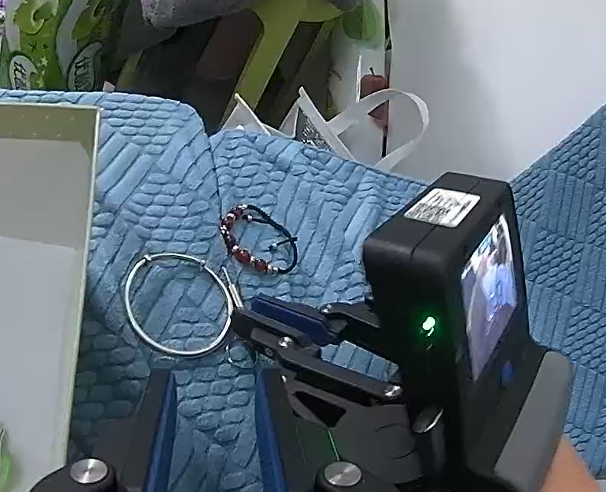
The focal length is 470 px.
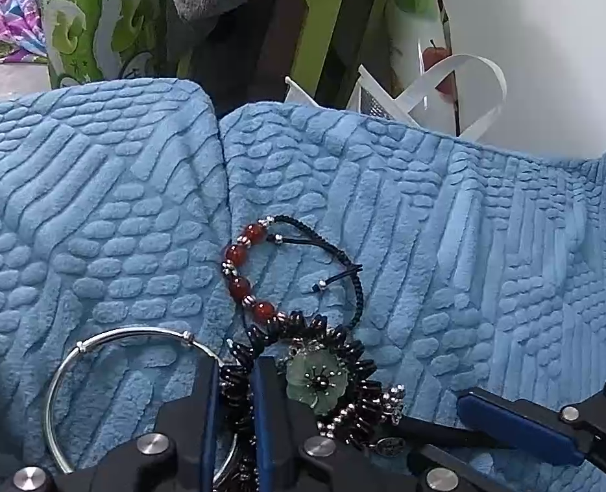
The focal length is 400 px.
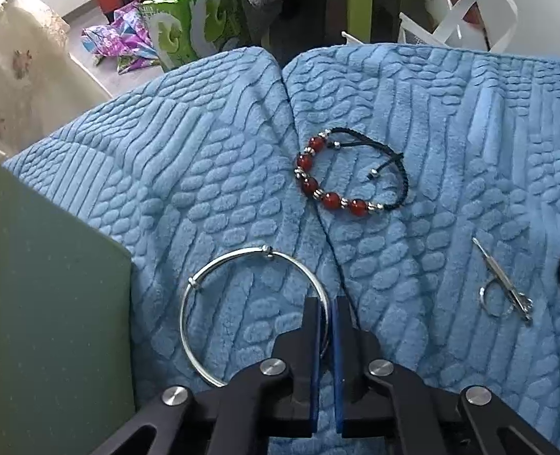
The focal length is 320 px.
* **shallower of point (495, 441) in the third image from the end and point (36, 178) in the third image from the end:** point (495, 441) in the third image from the end
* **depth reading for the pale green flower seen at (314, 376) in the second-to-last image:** 5 inches
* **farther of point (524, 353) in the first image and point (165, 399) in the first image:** point (524, 353) in the first image
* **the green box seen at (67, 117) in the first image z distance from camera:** 6 inches
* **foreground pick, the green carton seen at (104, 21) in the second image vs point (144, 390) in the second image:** point (144, 390) in the second image
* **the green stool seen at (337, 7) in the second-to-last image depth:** 17 inches
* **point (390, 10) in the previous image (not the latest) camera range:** 22 inches
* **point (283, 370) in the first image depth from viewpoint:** 9 inches
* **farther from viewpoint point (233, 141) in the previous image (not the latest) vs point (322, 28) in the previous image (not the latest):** point (322, 28) in the previous image (not the latest)
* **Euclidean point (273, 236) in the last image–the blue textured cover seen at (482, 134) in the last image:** 5 inches
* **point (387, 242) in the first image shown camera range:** 6 inches
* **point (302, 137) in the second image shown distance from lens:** 8 inches
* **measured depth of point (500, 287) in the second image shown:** 8 inches
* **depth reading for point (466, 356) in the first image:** 5 inches
